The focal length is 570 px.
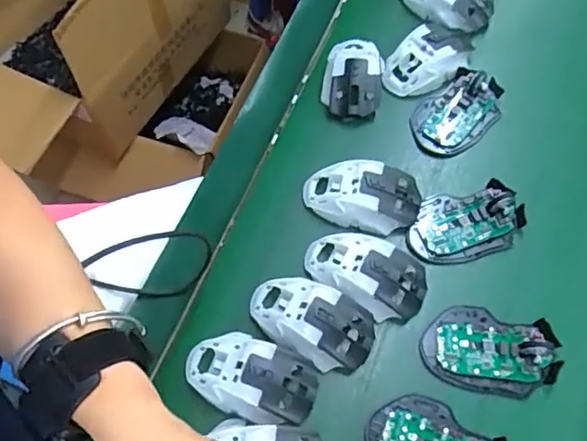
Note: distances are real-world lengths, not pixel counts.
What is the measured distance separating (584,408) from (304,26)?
0.50 metres

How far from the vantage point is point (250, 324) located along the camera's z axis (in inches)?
20.67

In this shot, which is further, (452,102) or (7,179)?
(452,102)

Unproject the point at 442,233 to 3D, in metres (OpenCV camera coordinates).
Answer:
(0.146, 0.013, 0.559)

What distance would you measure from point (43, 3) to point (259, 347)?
3.702ft

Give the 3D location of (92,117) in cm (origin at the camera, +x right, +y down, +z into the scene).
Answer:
(-40.5, -20.8, 114.5)

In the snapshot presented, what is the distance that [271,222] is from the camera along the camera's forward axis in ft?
1.92

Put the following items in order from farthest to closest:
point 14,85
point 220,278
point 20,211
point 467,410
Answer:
point 14,85 > point 220,278 > point 467,410 > point 20,211

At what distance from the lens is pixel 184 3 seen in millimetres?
1197

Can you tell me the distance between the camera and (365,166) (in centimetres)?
56.5

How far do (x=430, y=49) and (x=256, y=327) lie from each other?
0.36 metres

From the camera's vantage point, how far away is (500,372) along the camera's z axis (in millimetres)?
495

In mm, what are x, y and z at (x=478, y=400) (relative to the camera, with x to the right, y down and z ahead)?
(159, 155, 492)

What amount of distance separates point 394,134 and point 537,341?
25.7 cm

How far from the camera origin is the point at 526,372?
494mm

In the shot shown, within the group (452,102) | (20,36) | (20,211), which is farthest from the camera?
(20,36)

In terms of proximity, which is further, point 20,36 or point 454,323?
point 20,36

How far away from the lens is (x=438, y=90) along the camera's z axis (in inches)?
25.00

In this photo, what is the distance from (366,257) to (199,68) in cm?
114.2

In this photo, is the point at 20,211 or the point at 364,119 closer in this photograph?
the point at 20,211

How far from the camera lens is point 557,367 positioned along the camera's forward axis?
491mm

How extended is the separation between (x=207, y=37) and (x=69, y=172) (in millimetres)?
446

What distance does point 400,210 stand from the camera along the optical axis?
561 mm
